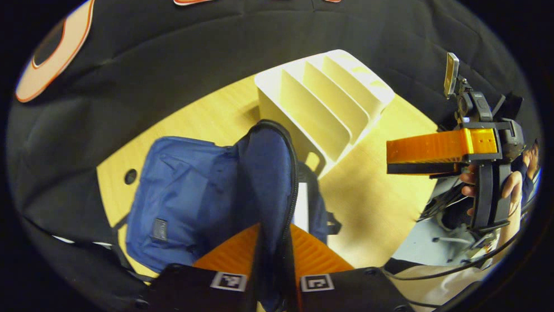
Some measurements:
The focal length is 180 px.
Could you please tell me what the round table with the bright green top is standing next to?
The table top is actually a pale wood colour rather than bright green, and it stands next to black cloth.

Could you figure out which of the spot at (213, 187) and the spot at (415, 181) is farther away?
The spot at (415, 181)

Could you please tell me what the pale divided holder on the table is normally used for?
It is normally used for keeping items such as papers, folders or magazines upright and sorted.

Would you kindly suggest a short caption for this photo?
Robot grippers working at a tabletop

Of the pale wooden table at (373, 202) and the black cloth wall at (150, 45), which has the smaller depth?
The black cloth wall

